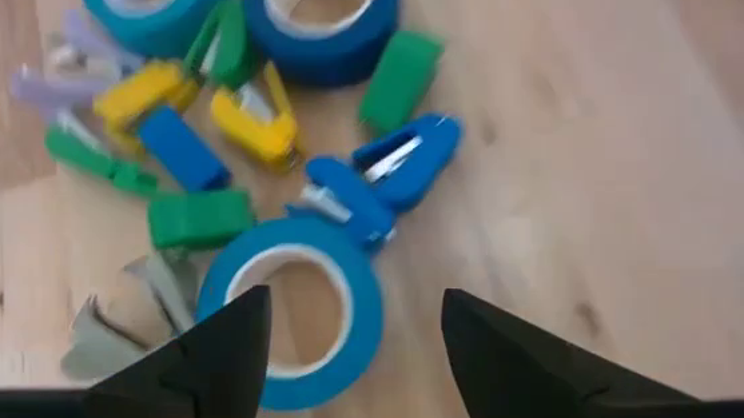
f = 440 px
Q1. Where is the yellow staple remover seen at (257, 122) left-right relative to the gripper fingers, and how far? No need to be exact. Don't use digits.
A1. left by three centimetres

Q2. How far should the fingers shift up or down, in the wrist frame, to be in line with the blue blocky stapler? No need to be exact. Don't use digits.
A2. up by three centimetres

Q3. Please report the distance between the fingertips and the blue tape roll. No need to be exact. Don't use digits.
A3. six centimetres

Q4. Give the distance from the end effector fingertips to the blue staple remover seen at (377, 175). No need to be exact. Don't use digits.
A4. six centimetres

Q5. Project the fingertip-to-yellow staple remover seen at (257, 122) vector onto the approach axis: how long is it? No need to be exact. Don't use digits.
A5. seven centimetres

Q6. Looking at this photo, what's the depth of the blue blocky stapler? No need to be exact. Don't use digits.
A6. seventeen centimetres

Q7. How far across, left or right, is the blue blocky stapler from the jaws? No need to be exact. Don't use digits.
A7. left by six centimetres

